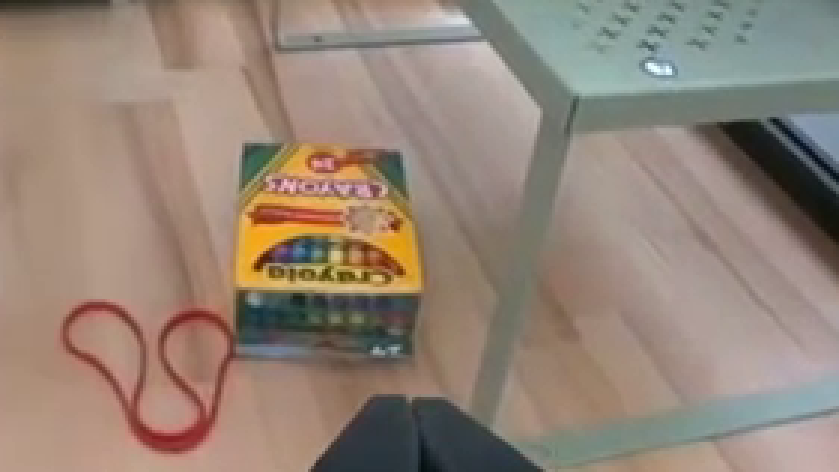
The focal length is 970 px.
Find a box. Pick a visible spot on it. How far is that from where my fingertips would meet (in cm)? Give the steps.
Where the fingertips would meet: at (426, 434), depth ≈ 10.9 cm
Box: at (329, 279), depth ≈ 37.4 cm
Ahead = object depth − fingertip depth = 37.4 − 10.9 = 26.5 cm
Right of the fingertips ≈ -1.1 cm
Down from the fingertips ≈ -1.5 cm
Straight-line distance = √(ahead² + right² + down²) = √(26.5² + (-1.1)² + (-1.5)²) = 26.6 cm
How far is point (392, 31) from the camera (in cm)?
59.3
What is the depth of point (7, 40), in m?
0.545
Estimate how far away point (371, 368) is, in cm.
37.6
